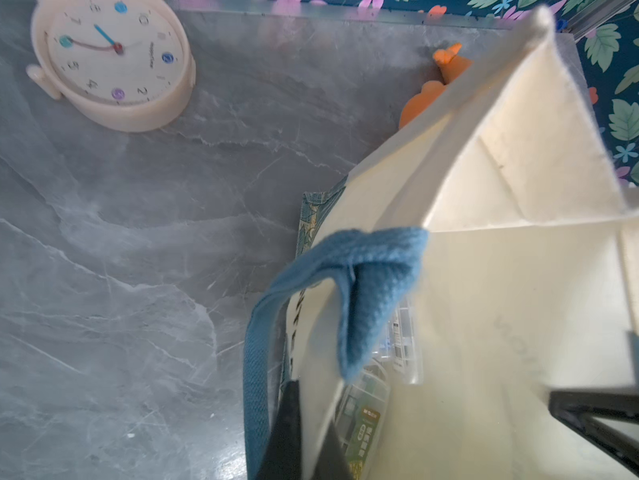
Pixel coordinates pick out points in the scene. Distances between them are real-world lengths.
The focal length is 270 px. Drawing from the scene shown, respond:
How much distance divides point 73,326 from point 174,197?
0.140 metres

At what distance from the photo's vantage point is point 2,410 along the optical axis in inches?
8.15

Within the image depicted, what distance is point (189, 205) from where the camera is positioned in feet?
0.897

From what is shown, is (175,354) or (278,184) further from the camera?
(278,184)

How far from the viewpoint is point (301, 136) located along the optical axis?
325 millimetres

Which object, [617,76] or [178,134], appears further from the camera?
[617,76]

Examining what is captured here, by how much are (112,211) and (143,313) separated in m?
0.097

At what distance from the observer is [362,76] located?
0.367 meters

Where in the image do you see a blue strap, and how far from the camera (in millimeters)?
(374, 283), 78 millimeters

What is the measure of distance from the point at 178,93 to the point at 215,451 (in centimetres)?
32.7

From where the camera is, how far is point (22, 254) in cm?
22.4

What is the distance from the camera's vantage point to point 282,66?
33.0 cm

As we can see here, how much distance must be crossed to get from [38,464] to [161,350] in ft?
0.391

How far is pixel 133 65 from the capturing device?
0.245 m

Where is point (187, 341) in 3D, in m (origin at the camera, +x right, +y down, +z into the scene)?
(-0.130, 0.093, 0.257)

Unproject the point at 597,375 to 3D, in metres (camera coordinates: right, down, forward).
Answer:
(0.166, 0.076, 0.167)

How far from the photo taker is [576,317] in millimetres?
176

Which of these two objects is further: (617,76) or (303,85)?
(617,76)

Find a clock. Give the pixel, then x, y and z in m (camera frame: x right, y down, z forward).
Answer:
[112,63], at (-0.192, -0.153, 0.240)

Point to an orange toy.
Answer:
[431,95]
